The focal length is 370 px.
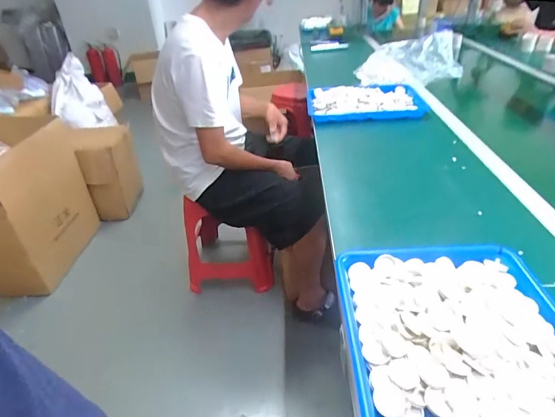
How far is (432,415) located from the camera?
365mm

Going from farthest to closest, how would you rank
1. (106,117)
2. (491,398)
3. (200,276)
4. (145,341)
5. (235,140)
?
(106,117), (145,341), (200,276), (235,140), (491,398)

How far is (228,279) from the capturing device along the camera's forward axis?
152.8cm

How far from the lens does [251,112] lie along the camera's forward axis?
62.78 inches

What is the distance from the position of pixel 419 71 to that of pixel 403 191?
1.559 ft

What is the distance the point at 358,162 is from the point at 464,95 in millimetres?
1052

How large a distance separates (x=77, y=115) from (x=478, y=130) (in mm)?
2225

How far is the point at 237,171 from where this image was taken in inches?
47.01

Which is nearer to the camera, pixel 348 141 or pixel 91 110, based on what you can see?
pixel 348 141

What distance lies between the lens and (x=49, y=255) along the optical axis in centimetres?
159.2

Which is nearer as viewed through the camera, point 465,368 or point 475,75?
point 465,368

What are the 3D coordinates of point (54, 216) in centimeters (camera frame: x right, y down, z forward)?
(-97.0, 3.4, 161.1)

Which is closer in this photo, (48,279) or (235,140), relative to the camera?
(235,140)

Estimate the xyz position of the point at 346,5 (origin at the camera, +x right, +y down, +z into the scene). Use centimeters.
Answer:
(36.9, -109.1, 199.2)

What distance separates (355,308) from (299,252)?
85.1 cm

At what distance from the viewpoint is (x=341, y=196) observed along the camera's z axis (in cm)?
108.3

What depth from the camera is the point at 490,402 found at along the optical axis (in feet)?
1.199

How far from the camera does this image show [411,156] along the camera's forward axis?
954mm

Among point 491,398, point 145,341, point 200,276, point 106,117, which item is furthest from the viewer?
point 106,117

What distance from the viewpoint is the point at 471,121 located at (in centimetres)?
184.9

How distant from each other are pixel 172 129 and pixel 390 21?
1.680 meters

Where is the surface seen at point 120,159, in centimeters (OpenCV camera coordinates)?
(-70.9, -21.9, 167.1)

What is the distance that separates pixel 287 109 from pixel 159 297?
121.7cm
